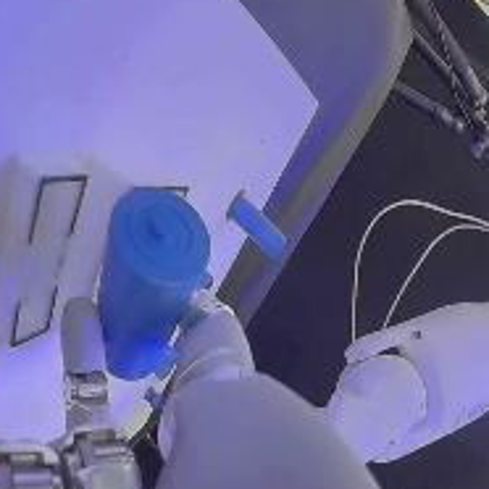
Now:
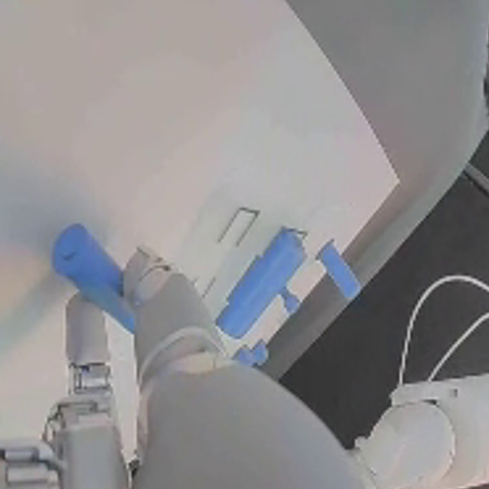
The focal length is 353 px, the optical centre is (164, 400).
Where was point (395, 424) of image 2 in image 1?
[355, 388]
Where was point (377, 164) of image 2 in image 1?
[285, 87]
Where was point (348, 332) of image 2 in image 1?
[292, 287]
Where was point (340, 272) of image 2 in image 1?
[258, 233]
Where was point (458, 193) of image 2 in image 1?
[389, 113]
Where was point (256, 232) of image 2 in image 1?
[98, 221]
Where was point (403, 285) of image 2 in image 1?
[343, 224]
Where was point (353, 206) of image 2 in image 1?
[265, 148]
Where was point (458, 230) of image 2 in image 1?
[394, 153]
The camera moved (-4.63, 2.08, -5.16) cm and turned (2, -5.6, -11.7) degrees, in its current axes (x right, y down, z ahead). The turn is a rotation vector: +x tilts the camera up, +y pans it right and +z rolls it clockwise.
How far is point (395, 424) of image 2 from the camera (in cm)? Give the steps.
In image 1: (355, 388)
Lens distortion: too large to triangulate
Estimated depth ≈ 34.3 cm
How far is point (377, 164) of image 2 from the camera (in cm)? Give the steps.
In image 1: (285, 87)
Lens distortion: too large to triangulate
Estimated depth ≈ 22.3 cm
